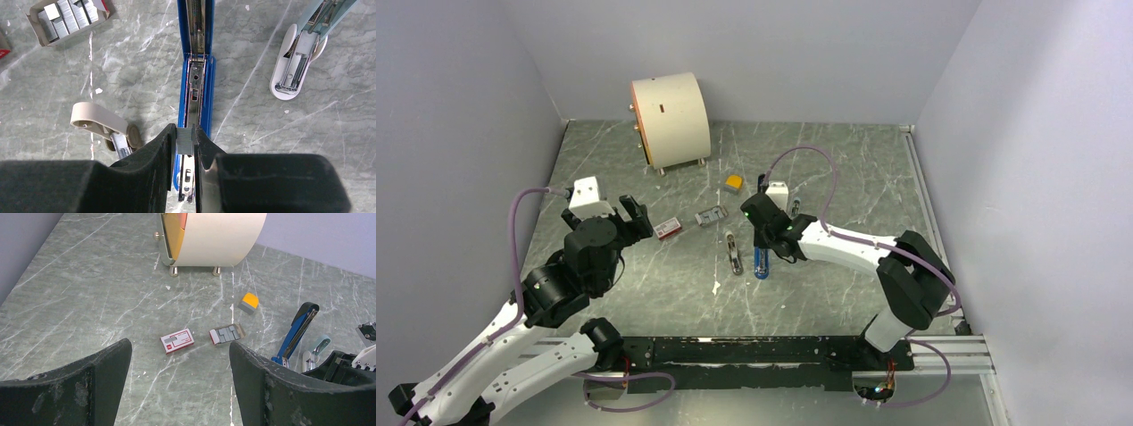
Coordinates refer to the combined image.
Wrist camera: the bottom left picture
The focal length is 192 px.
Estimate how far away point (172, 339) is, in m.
0.422
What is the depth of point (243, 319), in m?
0.509
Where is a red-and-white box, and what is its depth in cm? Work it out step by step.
Pixel: (177, 341)
Endpoints: (163, 345), (191, 334)
Apparent size = sqrt((191 - 163)**2 + (345 - 334)**2) = 30 px
Actual size ~ 6.8 cm
Depth = focal length * actual size / apparent size = 192 * 6.8 / 30 = 43.5 cm
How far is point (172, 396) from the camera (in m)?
0.386
